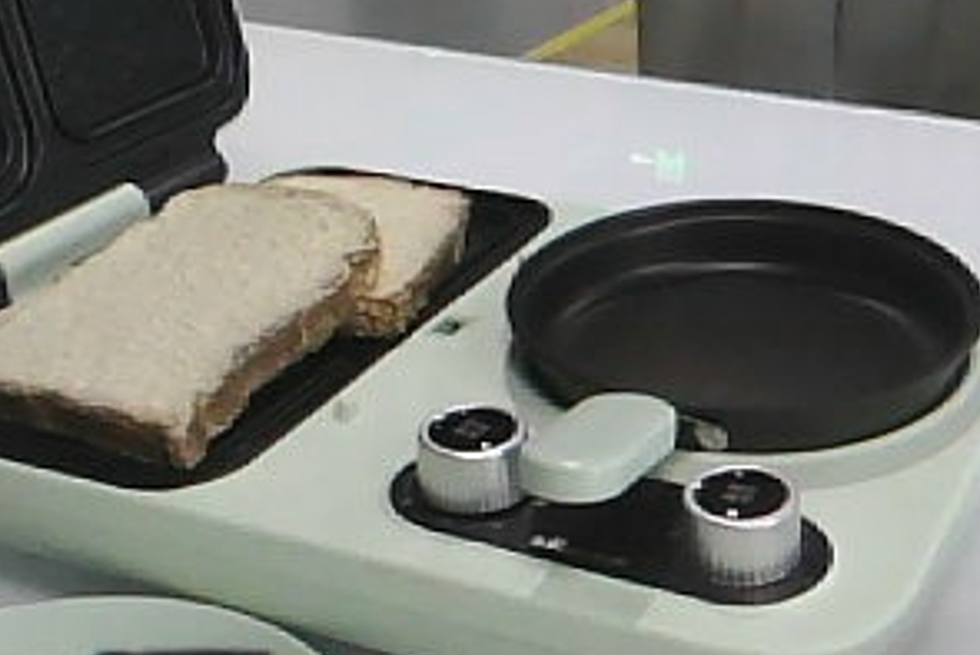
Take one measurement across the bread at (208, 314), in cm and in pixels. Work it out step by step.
Physical size ≈ 13.5 cm
Opposite edges: (35, 428), (366, 212)
Size in pixels = sqrt((366 - 35)^2 + (428 - 212)^2) = 395 px
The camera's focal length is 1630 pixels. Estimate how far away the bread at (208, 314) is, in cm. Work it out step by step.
Depth = focal length * physical size / size in pixels = 1630 * 13.5 / 395 = 55.7 cm
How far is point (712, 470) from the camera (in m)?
0.457
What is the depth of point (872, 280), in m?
0.609
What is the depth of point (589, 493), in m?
0.418
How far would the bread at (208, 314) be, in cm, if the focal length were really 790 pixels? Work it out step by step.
Depth = focal length * physical size / size in pixels = 790 * 13.5 / 395 = 27.0 cm
